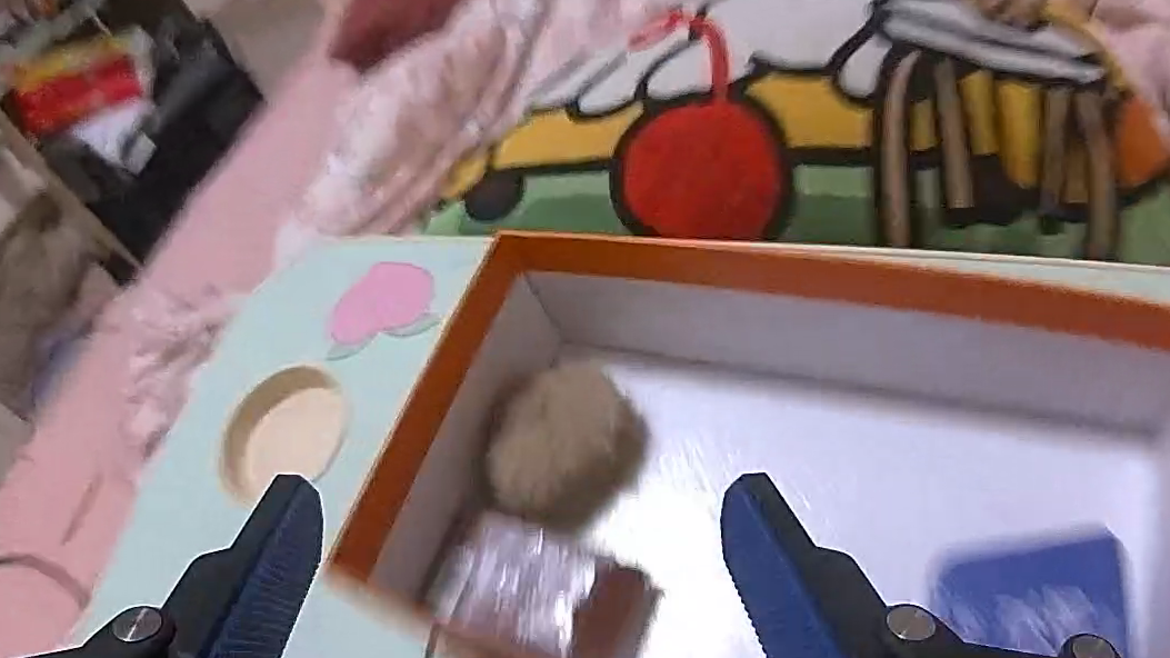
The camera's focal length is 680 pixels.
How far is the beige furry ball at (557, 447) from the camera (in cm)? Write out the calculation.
Physical span ≈ 6.0 cm
Opposite edges: (503, 509), (614, 384)
Span in the image = √((614 − 503)² + (509 − 384)²) = 167 px
Distance from the camera = focal length × physical span ÷ span in the image = 680 × 6.0 ÷ 167 = 24.4 cm
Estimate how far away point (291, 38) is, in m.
1.381
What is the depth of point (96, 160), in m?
1.370
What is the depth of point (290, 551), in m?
0.091
